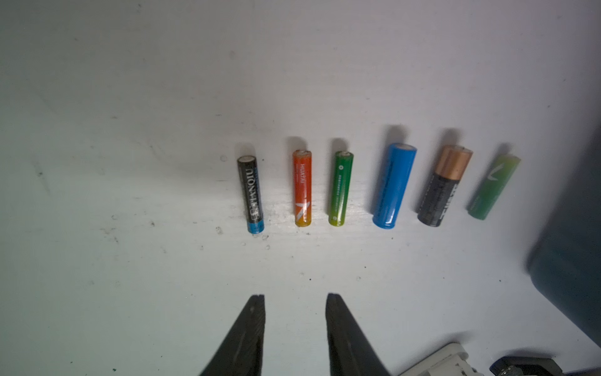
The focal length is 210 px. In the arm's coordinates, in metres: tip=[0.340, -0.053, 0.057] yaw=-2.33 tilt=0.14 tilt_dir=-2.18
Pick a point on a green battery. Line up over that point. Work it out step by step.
Green battery: at (505, 163)
Spot straight below the gripper: (288, 233)
Offset right in the picture ≈ 0.136 m
Offset up in the picture ≈ 0.041 m
Picture right, in the arm's axes = (cos(yaw), sin(yaw)) = (cos(-2.33), sin(-2.33)) = (-0.688, -0.725)
Picture up, in the arm's axes = (-sin(yaw), cos(yaw)) = (0.725, -0.688)
Move = offset right * picture right + offset up * picture up = 0.136 * (-0.688, -0.725) + 0.041 * (0.725, -0.688) = (-0.064, -0.127) m
Target = tip + move = (0.340, -0.053) + (-0.064, -0.127) = (0.276, -0.180) m
Distance to move = sqrt((-0.064)^2 + (-0.127)^2) = 0.142 m
Lined up before the move (within 0.02 m)? 0.142 >= 0.02, so no
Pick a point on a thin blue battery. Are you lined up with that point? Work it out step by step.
Thin blue battery: at (401, 153)
Spot straight below the gripper: (288, 233)
Offset right in the picture ≈ 0.061 m
Offset up in the picture ≈ 0.052 m
Picture right, in the arm's axes = (cos(yaw), sin(yaw)) = (cos(-2.33), sin(-2.33)) = (-0.688, -0.725)
Picture up, in the arm's axes = (-sin(yaw), cos(yaw)) = (0.725, -0.688)
Move = offset right * picture right + offset up * picture up = 0.061 * (-0.688, -0.725) + 0.052 * (0.725, -0.688) = (-0.004, -0.080) m
Target = tip + move = (0.340, -0.053) + (-0.004, -0.080) = (0.336, -0.133) m
Distance to move = sqrt((-0.004)^2 + (-0.080)^2) = 0.080 m
Lined up (within 0.02 m)? 0.080 >= 0.02, so no
